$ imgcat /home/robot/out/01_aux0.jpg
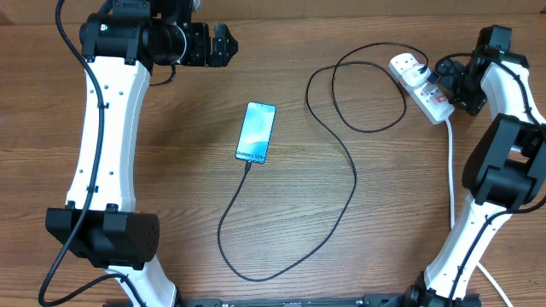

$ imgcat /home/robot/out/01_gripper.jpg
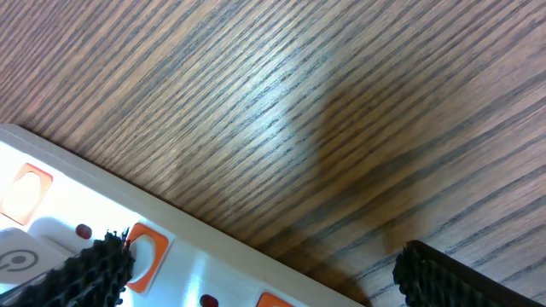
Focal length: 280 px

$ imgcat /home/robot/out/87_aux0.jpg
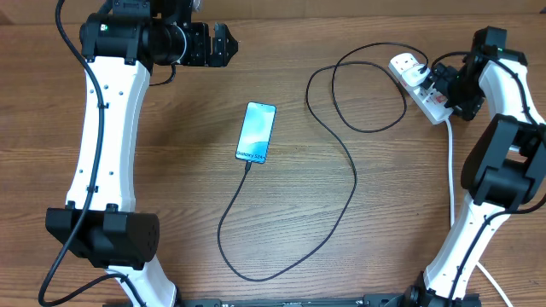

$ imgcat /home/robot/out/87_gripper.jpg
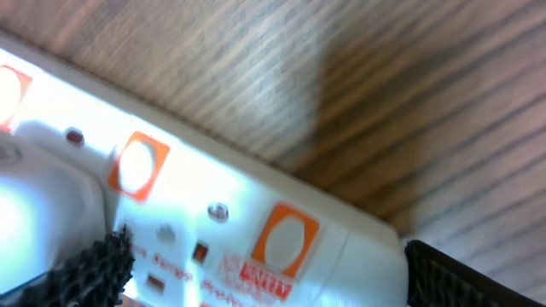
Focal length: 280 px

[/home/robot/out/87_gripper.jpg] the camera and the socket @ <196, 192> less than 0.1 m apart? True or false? True
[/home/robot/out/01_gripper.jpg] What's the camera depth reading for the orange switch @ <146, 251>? Roughly 0.100 m.
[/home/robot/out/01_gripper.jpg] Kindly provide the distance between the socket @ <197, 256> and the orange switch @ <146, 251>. About 0.019 m apart.
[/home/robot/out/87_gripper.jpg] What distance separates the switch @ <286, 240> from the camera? 0.085 m or so.
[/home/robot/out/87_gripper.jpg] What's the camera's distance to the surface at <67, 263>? 0.070 m.
